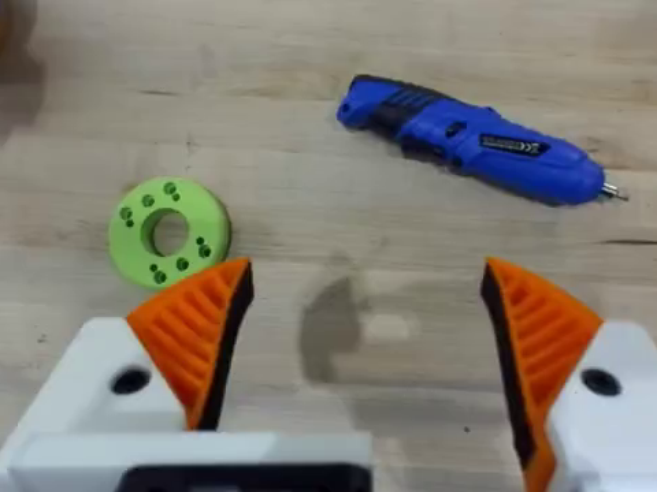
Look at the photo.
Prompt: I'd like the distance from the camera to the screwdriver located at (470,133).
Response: 361 mm.

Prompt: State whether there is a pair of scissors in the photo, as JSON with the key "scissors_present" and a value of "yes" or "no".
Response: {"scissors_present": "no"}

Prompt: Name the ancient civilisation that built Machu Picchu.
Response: Machu Picchu was built by the Inca civilisation.

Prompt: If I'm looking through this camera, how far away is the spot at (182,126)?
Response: 421 mm.

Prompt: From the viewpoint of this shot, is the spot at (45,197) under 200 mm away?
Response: No.

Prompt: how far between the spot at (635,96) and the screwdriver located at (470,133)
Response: 162 mm.

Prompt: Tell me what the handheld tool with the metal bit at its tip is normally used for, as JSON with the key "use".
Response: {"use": "driving and removing screws"}

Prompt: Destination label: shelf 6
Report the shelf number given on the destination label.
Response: The destination label gives shelf 6.

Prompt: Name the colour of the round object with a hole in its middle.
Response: Lime green

